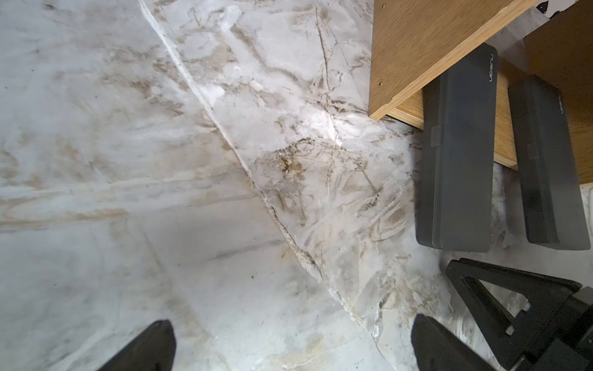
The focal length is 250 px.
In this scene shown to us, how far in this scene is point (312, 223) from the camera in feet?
0.66

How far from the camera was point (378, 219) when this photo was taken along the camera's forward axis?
0.23 metres

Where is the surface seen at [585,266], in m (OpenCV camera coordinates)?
(0.404, 0.105, 0.348)

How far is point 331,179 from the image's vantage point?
220 mm

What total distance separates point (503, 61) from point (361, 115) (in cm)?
24.7

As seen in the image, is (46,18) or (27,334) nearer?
(27,334)

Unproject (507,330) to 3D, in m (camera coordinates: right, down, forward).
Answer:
(0.161, 0.103, 0.188)

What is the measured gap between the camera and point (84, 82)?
0.16 m

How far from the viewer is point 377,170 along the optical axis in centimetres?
24.2

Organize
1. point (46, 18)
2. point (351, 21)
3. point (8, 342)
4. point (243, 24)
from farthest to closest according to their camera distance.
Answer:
point (351, 21) → point (243, 24) → point (46, 18) → point (8, 342)

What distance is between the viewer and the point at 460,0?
0.17m

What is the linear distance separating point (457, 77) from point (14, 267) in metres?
0.35

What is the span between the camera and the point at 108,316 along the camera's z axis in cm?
14.1

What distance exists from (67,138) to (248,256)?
0.441ft

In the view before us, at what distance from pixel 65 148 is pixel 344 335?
0.23 m

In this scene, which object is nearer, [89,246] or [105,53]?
[89,246]

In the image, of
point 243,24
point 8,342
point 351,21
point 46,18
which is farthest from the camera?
point 351,21

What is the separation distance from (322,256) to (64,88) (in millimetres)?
208

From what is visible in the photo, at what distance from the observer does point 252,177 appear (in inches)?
7.60

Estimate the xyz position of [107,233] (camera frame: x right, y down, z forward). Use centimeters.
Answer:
(-11.6, 2.8, 15.0)

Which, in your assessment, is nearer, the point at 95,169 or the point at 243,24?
the point at 95,169

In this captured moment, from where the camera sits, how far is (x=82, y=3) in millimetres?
175

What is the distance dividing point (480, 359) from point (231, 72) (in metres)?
0.22
